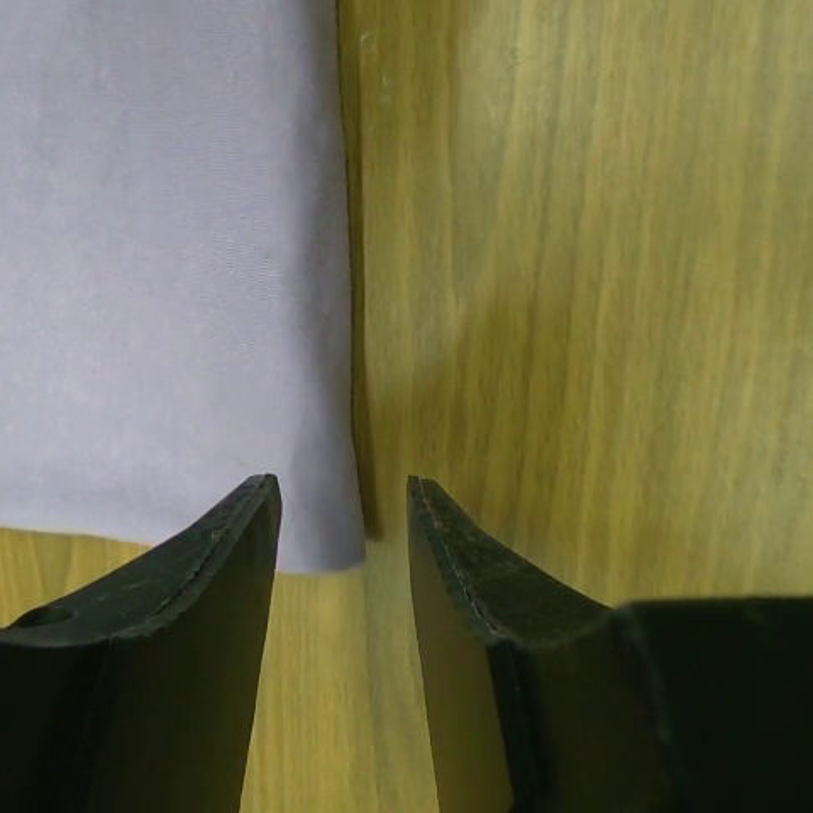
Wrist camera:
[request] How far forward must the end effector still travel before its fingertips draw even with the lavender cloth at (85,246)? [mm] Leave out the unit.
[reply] 79
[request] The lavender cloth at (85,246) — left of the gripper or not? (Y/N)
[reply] Y
